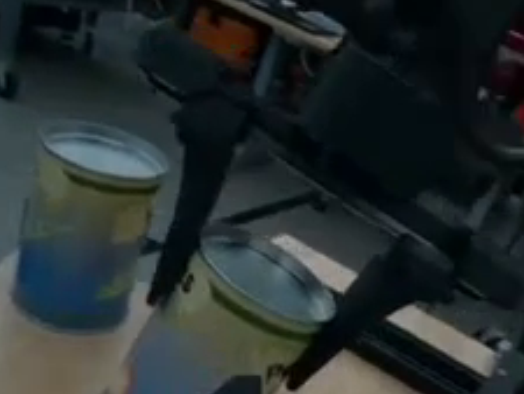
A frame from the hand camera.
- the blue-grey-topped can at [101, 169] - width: 0.06 m
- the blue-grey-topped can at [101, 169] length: 0.12 m
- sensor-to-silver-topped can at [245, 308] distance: 0.30 m
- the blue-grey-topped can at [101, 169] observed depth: 0.38 m
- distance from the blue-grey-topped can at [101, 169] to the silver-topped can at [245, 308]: 0.13 m
